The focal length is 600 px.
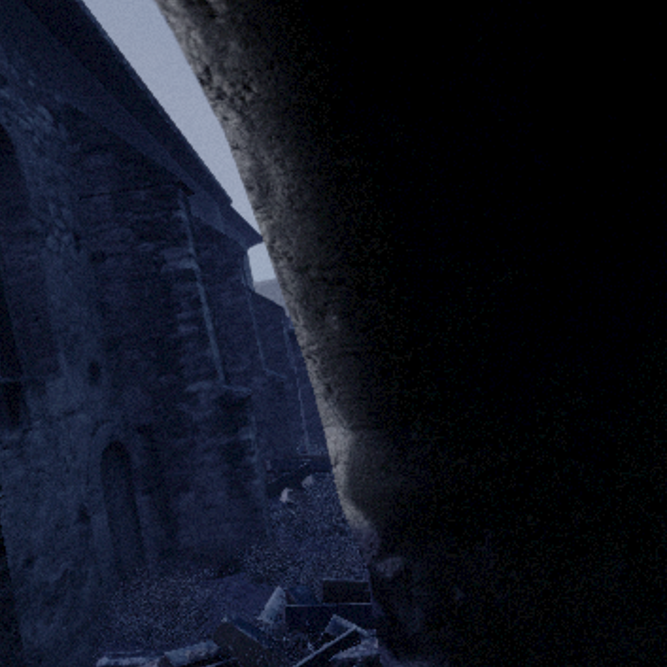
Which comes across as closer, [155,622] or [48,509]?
[48,509]

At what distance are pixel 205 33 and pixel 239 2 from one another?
66 mm

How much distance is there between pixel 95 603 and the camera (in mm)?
6527

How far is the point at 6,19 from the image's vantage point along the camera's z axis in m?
7.03

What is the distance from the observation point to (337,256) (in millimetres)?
1015

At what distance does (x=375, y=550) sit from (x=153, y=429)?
6.90 meters

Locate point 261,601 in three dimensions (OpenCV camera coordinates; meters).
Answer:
(-0.72, 2.88, 6.79)

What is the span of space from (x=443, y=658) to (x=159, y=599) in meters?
5.89

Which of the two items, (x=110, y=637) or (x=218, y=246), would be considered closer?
(x=110, y=637)

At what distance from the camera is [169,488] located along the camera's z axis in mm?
7967

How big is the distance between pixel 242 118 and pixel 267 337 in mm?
15777

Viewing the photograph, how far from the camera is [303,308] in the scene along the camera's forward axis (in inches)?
43.7

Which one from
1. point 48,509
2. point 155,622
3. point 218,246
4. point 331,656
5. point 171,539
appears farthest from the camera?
point 218,246

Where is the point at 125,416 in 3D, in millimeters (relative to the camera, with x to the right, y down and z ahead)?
(-2523, 1021, 8015)

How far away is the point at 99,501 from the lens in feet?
23.0

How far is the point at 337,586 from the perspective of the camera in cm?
527

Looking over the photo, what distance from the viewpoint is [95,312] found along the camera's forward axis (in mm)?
7857

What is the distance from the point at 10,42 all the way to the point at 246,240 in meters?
16.7

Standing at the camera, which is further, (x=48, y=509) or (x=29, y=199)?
(x=29, y=199)

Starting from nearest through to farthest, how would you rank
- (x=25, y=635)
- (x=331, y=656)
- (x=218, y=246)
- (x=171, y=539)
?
(x=331, y=656) → (x=25, y=635) → (x=171, y=539) → (x=218, y=246)

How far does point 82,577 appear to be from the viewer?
637cm

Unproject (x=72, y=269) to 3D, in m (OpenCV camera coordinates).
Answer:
(-2.96, -0.76, 7.46)

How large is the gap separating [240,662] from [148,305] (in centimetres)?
468
